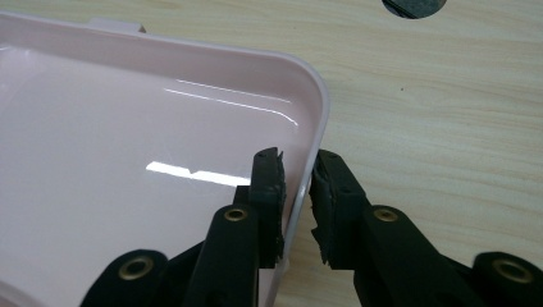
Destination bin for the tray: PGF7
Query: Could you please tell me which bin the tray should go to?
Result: Bin PGF7
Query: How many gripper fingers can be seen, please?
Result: Two gripper fingers
Query: Depth-wise, the point at (17,78) or the point at (214,123): which comes first?
Result: the point at (214,123)
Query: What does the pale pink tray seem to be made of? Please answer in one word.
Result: Plastic
Query: Let me know whether the pink lid seen at (128,159) is farther from the camera than 10 inches.
Result: no
Query: what depth is the point at (393,96) at
Give it in inches. Round it. Spell it out.
Result: eight inches
Query: How much distance separates the camera from the point at (315,264)? Give it in inches. Round it. Spell it out.
Result: seven inches
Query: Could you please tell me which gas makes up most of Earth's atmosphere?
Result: Nitrogen
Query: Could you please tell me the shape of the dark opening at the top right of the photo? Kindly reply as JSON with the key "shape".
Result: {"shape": "round"}
